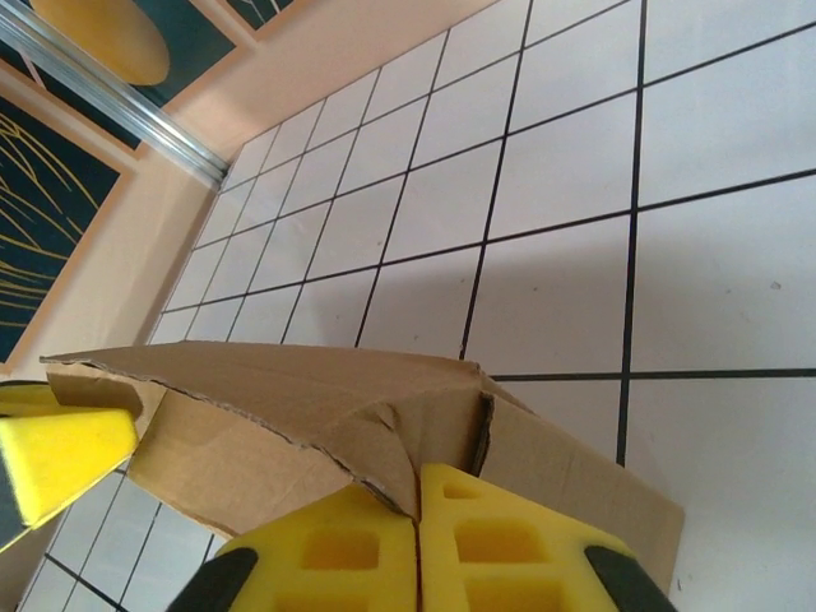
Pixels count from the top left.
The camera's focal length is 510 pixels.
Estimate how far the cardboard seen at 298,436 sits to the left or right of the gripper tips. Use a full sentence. Laterally, the cardboard seen at 298,436 lies away from the gripper tips by 1.8 centimeters left.
